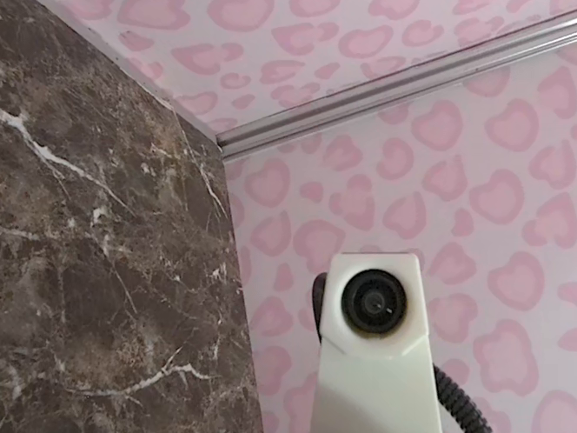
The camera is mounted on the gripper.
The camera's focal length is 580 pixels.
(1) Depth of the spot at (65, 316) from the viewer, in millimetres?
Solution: 456 millimetres
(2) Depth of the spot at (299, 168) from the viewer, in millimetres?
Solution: 880 millimetres
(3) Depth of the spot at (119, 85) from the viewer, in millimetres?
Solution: 619 millimetres
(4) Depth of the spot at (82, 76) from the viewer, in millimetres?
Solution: 558 millimetres
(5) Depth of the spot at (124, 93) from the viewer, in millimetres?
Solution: 624 millimetres
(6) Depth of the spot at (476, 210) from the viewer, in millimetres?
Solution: 781 millimetres
